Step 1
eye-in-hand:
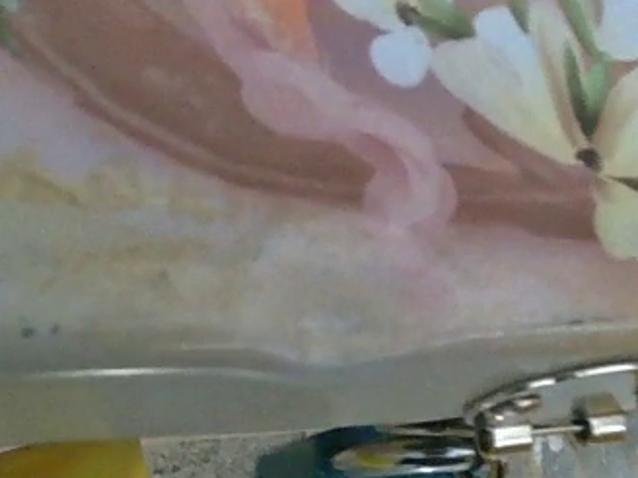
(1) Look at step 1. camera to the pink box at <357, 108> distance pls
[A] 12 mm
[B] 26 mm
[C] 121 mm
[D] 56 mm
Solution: D
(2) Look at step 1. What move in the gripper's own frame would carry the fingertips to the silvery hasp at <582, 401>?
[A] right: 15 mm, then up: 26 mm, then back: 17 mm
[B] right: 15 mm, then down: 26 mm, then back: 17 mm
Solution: A
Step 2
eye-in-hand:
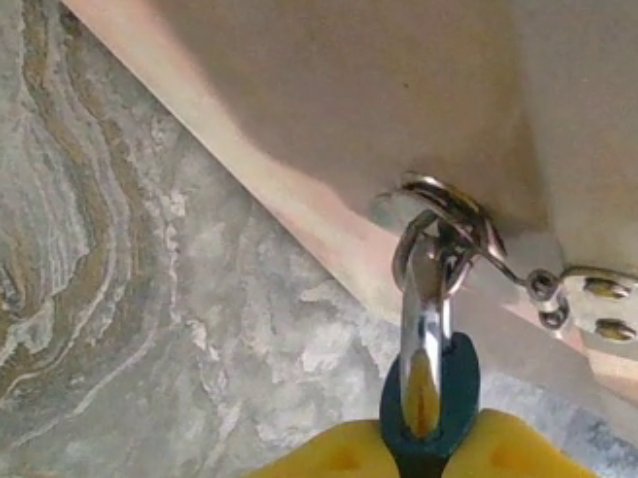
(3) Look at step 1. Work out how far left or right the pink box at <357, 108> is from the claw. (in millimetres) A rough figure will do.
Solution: left: 4 mm
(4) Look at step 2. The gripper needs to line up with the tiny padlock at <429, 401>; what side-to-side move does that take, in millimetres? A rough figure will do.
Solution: right: 2 mm
